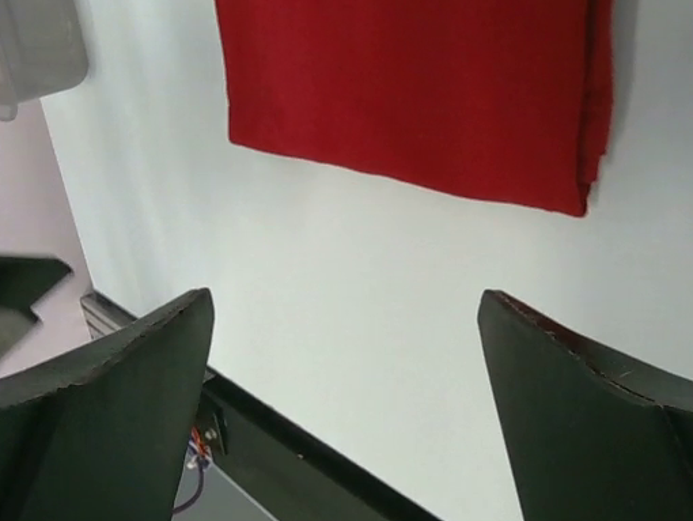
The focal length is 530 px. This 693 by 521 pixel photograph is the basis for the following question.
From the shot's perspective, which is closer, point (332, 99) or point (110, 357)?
point (110, 357)

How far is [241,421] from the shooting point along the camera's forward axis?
57.6 centimetres

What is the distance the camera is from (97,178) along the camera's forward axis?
0.68m

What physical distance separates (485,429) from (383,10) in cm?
26.4

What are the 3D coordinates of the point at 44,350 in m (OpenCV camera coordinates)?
(-0.464, 0.138, 0.805)

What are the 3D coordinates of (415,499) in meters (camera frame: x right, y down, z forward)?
(0.056, 0.192, 0.423)

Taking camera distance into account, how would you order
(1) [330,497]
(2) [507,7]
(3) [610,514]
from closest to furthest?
(3) [610,514]
(2) [507,7]
(1) [330,497]

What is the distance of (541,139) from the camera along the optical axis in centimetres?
23.9

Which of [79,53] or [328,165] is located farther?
[79,53]

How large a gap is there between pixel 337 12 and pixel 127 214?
446 mm

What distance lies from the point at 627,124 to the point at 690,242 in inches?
2.28

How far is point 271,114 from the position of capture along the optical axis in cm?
36.7

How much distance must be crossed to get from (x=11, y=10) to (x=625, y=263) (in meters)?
0.55

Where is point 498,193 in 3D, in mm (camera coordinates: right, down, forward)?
(79, -34, 268)

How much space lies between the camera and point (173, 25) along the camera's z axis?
0.43 metres

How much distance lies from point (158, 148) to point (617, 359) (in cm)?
51.9

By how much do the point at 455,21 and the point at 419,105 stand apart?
0.156 feet

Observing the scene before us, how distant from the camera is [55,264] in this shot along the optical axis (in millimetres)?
301

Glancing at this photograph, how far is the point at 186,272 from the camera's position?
1.900 ft

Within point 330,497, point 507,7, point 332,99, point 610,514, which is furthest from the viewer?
point 330,497

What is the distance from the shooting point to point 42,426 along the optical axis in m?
0.07

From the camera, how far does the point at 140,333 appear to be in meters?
0.10

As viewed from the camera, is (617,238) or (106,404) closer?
(106,404)
